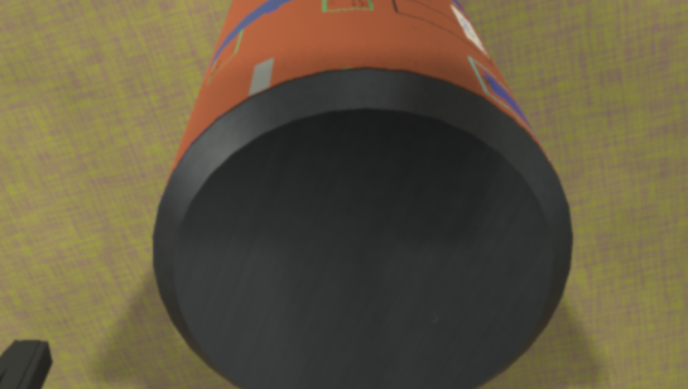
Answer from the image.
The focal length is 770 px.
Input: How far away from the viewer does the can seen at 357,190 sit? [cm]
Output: 11.1 cm.
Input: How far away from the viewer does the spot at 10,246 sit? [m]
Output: 0.258 m.
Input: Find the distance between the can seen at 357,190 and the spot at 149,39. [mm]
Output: 135 mm.
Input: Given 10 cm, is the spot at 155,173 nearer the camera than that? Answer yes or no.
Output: No.
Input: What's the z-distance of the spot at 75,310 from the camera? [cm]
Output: 27.2 cm.
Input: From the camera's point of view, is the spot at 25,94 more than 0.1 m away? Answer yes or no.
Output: Yes.
